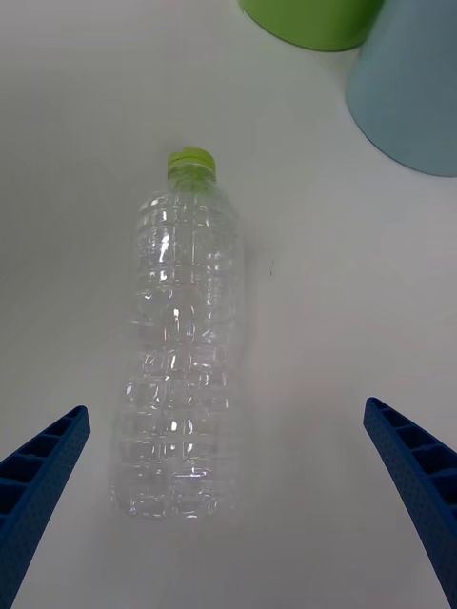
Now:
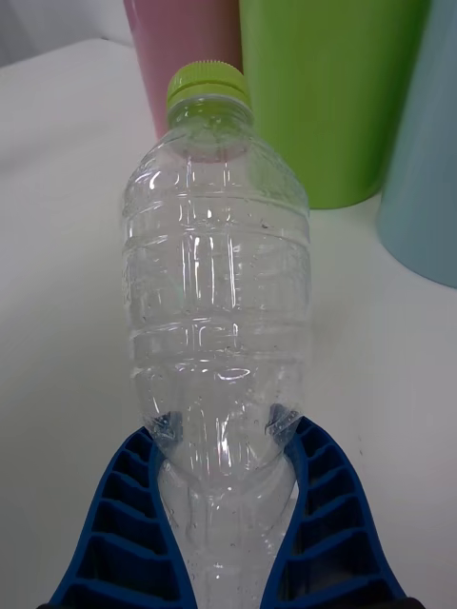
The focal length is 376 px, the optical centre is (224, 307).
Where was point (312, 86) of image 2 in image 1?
out of view
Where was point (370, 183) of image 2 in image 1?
[356, 30]
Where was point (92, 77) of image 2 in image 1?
out of view
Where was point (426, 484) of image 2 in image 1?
[315, 306]
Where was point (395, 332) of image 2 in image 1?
[330, 184]
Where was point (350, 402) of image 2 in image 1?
[274, 232]
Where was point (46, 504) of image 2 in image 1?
out of view
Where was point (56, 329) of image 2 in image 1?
out of view
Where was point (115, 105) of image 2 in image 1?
out of view
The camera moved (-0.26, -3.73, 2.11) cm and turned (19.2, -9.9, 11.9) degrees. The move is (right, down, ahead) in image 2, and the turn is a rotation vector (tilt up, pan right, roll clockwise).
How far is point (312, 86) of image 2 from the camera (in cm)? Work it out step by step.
Match in image 1: out of view, so can't triangulate
Depth ~ 28.8 cm
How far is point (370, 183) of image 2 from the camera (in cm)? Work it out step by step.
Match in image 1: (356, 30)
Lens distortion: too large to triangulate
Depth ~ 36.5 cm
